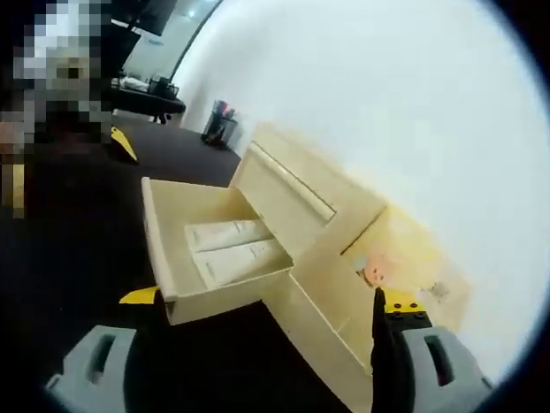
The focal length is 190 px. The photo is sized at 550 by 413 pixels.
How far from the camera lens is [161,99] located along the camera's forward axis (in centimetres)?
85.9

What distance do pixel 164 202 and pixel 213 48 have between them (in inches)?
51.38

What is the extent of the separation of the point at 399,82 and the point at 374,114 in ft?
0.313

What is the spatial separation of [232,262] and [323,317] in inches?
4.07

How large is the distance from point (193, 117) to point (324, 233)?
1046 millimetres

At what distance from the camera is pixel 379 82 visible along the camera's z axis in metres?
0.272

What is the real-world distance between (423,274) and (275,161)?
22.2 centimetres

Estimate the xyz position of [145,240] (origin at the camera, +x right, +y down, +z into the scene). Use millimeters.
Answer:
(-135, 36, 159)

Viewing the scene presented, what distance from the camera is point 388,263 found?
0.624ft

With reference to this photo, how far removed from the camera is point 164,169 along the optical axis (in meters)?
0.287

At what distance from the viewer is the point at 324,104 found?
36.6cm

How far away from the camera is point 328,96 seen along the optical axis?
1.169 ft

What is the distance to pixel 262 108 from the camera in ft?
1.655

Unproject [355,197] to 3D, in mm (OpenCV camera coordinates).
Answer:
(58, -6, 127)

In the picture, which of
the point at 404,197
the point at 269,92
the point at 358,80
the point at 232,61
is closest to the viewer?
the point at 404,197

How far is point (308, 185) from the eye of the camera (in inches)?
5.82

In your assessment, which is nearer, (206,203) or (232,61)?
(206,203)

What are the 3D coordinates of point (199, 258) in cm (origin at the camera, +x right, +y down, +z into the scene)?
(-7.4, 5.2, 16.9)

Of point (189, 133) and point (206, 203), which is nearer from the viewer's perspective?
point (206, 203)

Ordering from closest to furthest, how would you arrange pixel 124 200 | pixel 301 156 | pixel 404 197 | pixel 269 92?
pixel 301 156, pixel 124 200, pixel 404 197, pixel 269 92

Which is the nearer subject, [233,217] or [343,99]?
[233,217]

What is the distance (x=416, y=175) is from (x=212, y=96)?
34.33 inches

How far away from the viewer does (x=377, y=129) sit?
289 millimetres
